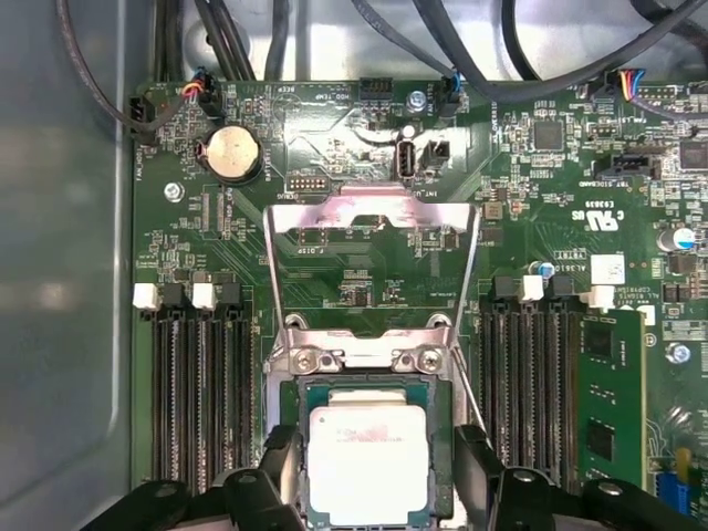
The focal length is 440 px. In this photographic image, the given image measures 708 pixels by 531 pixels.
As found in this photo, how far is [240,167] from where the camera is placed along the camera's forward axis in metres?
0.164

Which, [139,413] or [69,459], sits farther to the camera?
[139,413]

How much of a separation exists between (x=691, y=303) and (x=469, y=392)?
0.094 m

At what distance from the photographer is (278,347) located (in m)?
0.165

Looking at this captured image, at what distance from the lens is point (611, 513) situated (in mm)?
96

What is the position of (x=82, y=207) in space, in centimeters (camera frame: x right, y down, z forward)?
(-8.8, -2.1, 14.3)

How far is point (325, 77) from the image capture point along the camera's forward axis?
0.186m

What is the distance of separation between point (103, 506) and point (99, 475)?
0.044 ft

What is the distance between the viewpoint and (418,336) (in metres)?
0.162

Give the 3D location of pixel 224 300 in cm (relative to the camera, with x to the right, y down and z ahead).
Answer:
(-4.5, 1.1, 15.5)

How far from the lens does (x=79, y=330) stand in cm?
14.0

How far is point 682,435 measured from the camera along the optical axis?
167 millimetres

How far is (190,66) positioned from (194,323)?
111 mm

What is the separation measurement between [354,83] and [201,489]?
0.166 m

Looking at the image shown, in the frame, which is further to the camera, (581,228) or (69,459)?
(581,228)

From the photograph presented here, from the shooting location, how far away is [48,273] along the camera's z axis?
12.6 centimetres

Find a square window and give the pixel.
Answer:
[376, 214]
